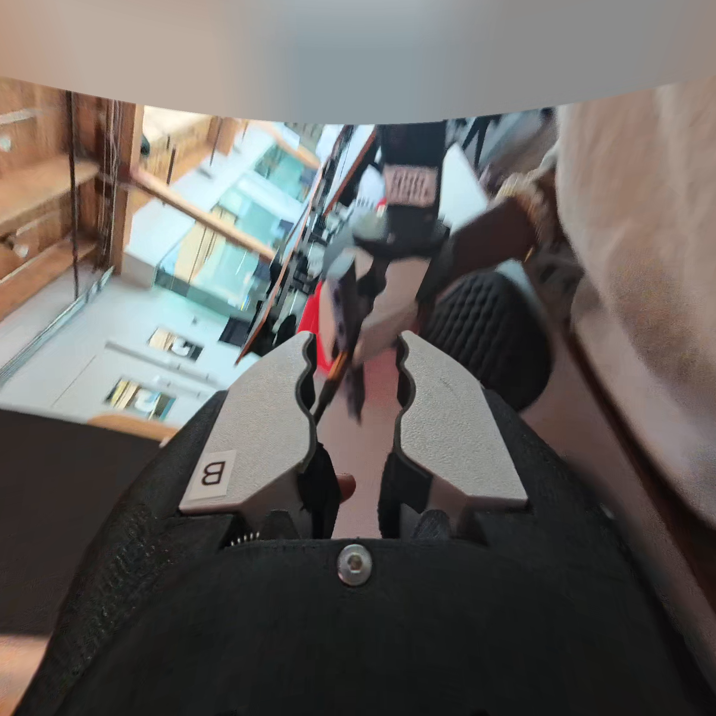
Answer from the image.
[INFO] camera depth of the spot at (108, 522): 0.06 m
[INFO] range to the spot at (665, 167): 0.11 m
[INFO] distance camera to the spot at (343, 396): 0.54 m
[INFO] the spot at (505, 150) distance to camera: 1.84 m
[INFO] distance the spot at (108, 522) to the spot at (406, 537): 0.27 m
[INFO] sensor-to-spot at (96, 317) distance: 4.65 m
